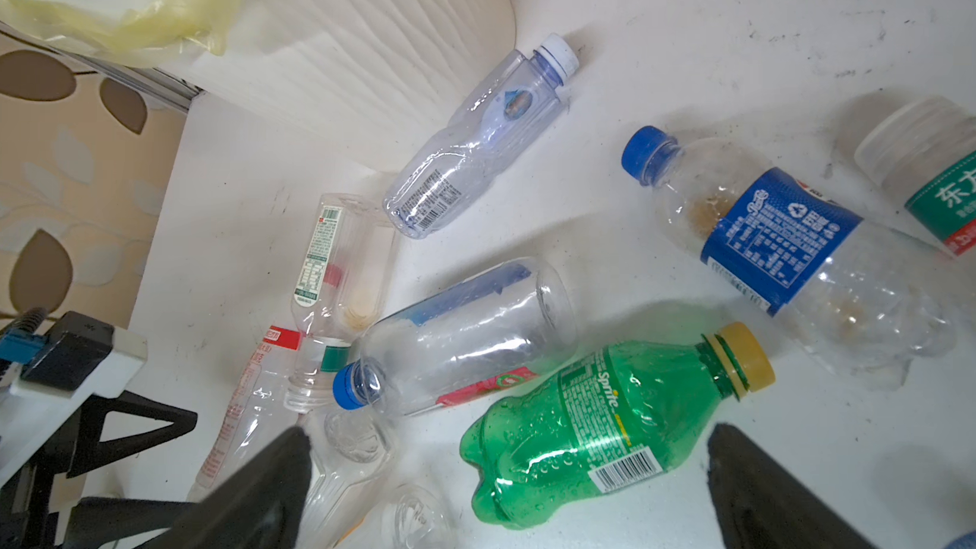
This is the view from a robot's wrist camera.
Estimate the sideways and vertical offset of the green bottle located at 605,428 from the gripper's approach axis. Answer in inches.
right by 1.8 inches, down by 3.1 inches
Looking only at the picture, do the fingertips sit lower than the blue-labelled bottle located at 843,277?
yes
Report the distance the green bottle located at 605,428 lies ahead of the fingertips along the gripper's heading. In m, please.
about 0.067 meters
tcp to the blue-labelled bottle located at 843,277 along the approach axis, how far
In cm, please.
about 7.6 centimeters
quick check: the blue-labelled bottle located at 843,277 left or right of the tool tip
right
